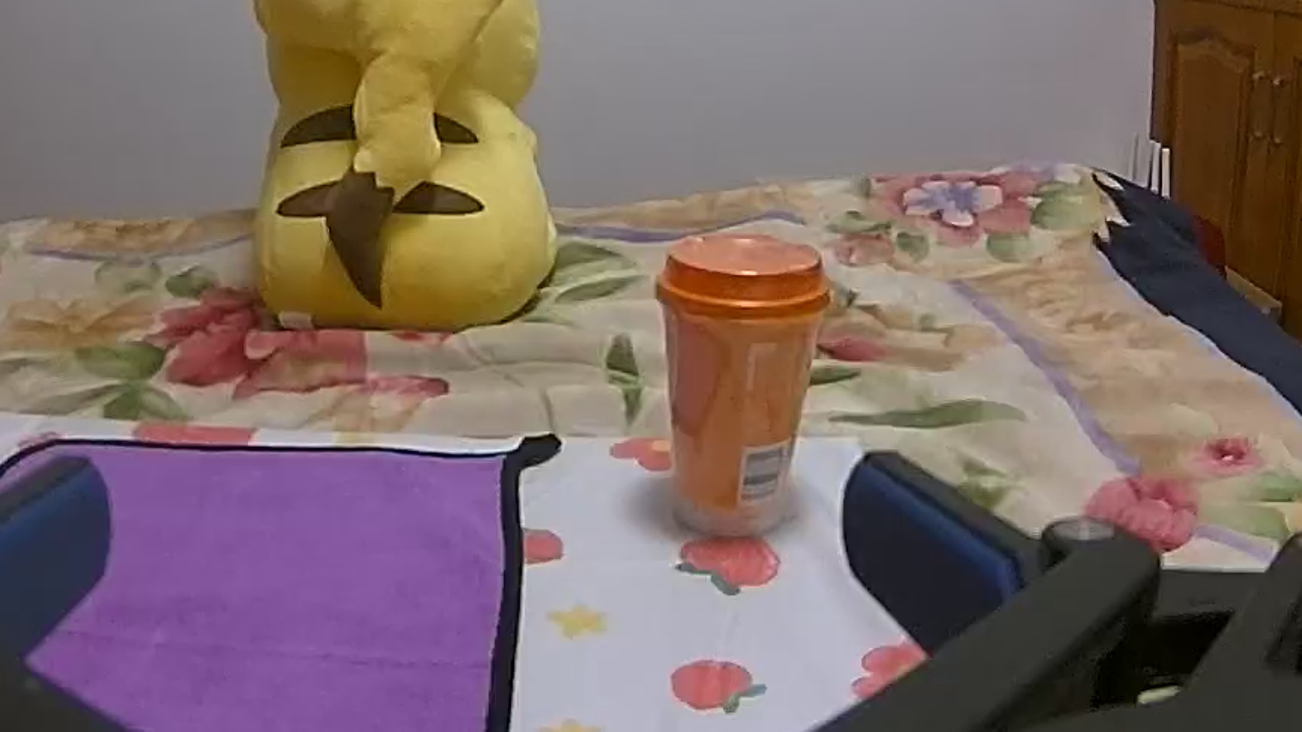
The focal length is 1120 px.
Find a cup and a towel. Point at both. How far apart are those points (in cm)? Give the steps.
Cup: at (741, 385), depth ≈ 50.7 cm
Towel: at (296, 597), depth ≈ 47.8 cm
Difference across the image ≈ 22.6 cm
Depth difference = 50.7 − 47.8 = 2.9 cm
Straight-line distance = √(difference across the image² + depth difference²) = √(22.6² + 2.9²) = 22.8 cm
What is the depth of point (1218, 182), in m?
1.606
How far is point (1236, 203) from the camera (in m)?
1.543
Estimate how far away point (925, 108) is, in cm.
188.0
